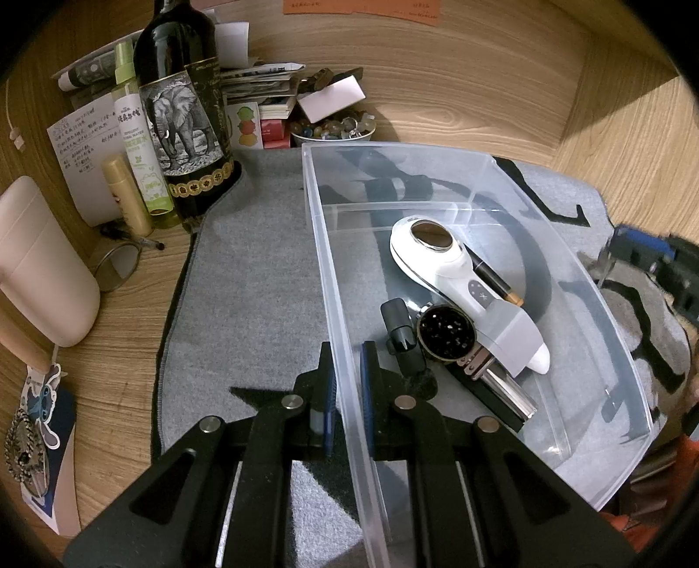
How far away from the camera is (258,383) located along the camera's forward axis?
14.7 centimetres

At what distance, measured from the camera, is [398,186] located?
20.9cm

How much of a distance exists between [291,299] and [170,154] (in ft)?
0.509

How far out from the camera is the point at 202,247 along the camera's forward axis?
0.655 feet

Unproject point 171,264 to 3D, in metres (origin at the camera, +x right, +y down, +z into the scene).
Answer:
(-0.169, -0.018, 0.214)

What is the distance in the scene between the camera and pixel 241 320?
173 millimetres

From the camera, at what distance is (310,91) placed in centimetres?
25.0

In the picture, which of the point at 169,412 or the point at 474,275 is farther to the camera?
the point at 474,275

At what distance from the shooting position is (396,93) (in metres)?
0.317

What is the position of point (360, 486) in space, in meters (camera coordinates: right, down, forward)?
(0.003, 0.060, 0.063)

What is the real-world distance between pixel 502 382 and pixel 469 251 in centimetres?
9.9

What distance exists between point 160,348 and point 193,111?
18.0cm

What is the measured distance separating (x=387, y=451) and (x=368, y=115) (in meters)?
0.353

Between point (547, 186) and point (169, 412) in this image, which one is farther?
point (547, 186)

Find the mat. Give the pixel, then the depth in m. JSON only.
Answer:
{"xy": [245, 284], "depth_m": 0.191}

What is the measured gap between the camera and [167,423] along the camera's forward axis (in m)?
0.123

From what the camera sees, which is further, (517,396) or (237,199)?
(237,199)

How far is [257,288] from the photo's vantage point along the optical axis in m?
0.190

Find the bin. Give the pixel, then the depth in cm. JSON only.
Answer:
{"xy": [332, 280], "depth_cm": 10.5}
